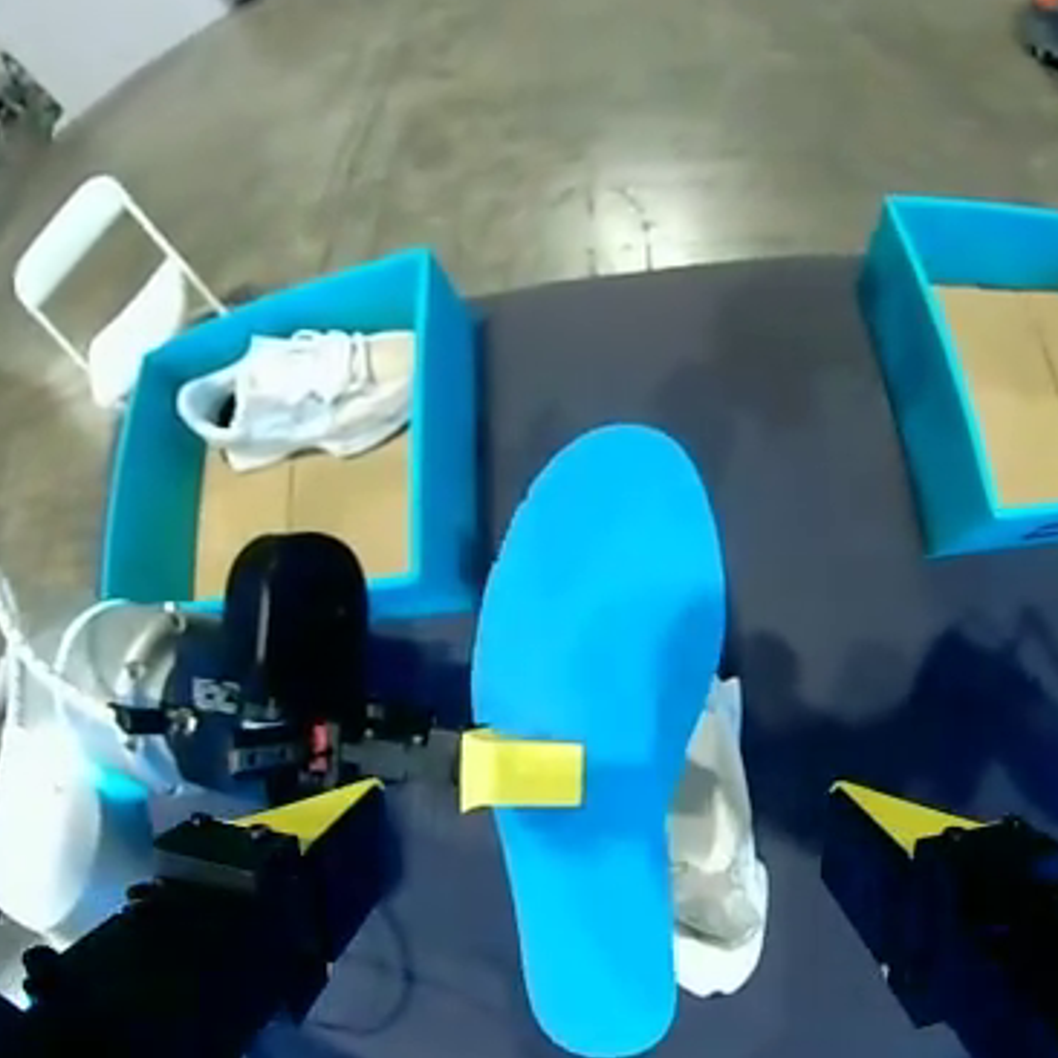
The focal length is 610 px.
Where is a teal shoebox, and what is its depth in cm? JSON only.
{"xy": [958, 432], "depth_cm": 39.9}
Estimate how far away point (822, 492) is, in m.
0.52
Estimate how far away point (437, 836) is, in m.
0.51
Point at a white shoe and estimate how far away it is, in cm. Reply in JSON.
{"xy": [333, 394], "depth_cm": 50.6}
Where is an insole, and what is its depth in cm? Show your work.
Pixel: (599, 643)
Edges: (485, 724), (683, 750)
Size in pixels = sqrt((683 - 485)**2 + (750 - 724)**2) = 200 px
Real size ~ 6.9 cm
Depth = focal length * real size / size in pixels = 610 * 6.9 / 200 = 21.0 cm
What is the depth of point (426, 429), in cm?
43.9
